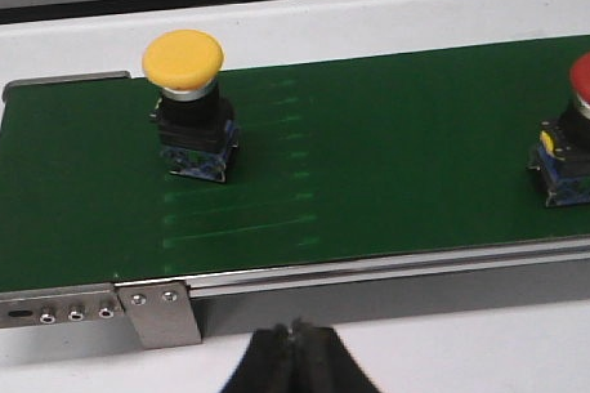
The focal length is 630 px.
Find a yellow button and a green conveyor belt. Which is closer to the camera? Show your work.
Yellow button: pixel (180, 61), depth ≈ 29.5 cm
Green conveyor belt: pixel (375, 156), depth ≈ 35.4 cm
Compare the depths: 29.5 < 35.4
Closer: yellow button
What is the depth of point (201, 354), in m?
0.363
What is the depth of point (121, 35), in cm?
52.9
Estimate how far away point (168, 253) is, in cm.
32.0
